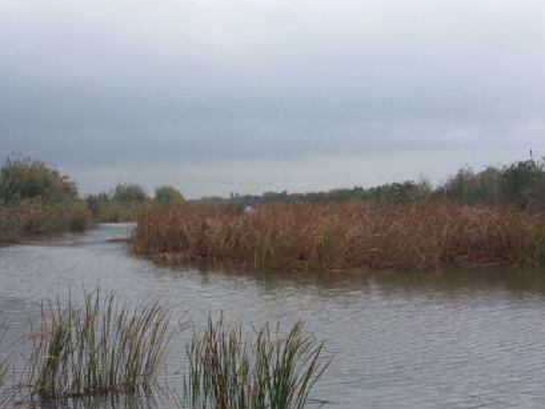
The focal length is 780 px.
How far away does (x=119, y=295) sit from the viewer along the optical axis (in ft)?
37.9

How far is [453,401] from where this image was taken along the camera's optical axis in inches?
237

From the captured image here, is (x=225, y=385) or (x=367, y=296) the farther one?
(x=367, y=296)

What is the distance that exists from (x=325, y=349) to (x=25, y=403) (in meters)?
3.13

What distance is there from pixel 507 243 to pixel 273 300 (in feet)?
26.6

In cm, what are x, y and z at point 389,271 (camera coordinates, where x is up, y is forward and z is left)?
(-137, 1604, -240)

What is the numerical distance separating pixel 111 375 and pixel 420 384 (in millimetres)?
2562

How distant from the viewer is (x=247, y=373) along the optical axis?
206 inches

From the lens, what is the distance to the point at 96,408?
18.9 ft

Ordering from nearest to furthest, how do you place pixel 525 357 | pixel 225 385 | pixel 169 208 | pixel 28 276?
pixel 225 385 → pixel 525 357 → pixel 28 276 → pixel 169 208

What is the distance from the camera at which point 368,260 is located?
16.5 meters

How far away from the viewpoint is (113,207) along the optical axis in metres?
46.3

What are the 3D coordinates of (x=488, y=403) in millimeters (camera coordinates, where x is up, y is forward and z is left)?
(-1526, 5995, -1655)

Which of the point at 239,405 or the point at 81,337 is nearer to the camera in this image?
the point at 239,405

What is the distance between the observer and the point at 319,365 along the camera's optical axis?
23.1 feet

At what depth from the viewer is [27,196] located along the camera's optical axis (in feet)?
120

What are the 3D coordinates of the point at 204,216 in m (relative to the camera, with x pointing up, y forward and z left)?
(-0.31, 19.76, 1.74)

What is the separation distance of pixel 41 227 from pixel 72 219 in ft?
11.8

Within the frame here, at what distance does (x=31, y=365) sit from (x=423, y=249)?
1146cm

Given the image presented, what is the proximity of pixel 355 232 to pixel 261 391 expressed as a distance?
451 inches

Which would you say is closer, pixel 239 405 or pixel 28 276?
pixel 239 405

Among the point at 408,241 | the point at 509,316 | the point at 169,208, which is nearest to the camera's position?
the point at 509,316

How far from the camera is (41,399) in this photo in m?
5.81
